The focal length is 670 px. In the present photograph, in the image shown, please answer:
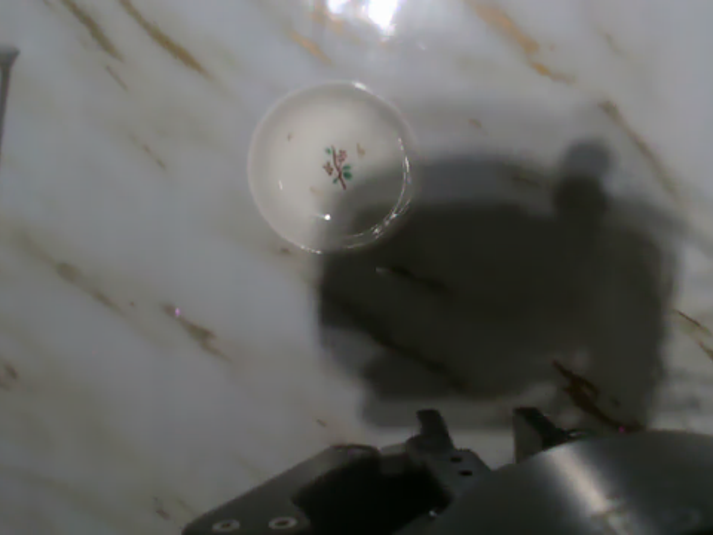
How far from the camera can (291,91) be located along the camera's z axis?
0.394m

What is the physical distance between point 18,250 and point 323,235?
0.194 meters

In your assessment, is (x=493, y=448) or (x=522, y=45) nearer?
(x=522, y=45)

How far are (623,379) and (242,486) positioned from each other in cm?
27.0

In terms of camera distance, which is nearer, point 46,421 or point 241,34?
point 241,34

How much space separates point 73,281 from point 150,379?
3.20 inches

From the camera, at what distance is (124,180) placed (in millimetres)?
414

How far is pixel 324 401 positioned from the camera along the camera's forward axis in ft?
1.486

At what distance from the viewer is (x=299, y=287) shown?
430 mm

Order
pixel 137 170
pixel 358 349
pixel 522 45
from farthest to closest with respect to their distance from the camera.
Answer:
pixel 358 349
pixel 137 170
pixel 522 45

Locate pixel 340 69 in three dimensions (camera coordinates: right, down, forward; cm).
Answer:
(-0.9, -11.5, 39.0)

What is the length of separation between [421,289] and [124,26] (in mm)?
234

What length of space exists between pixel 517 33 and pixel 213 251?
223 millimetres

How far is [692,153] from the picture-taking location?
39.7cm

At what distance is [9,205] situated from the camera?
1.380 feet

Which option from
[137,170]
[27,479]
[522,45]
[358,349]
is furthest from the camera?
[27,479]

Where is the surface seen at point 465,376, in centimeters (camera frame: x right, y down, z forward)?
(7.2, 7.2, 44.3)

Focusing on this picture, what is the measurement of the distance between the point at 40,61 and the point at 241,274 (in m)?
0.169

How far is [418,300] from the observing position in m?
0.429

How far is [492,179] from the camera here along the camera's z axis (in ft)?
1.330

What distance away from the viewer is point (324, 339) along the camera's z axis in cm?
43.9

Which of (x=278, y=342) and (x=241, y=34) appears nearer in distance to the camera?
(x=241, y=34)

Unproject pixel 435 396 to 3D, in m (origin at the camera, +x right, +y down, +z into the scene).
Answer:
(0.053, 0.086, 0.448)
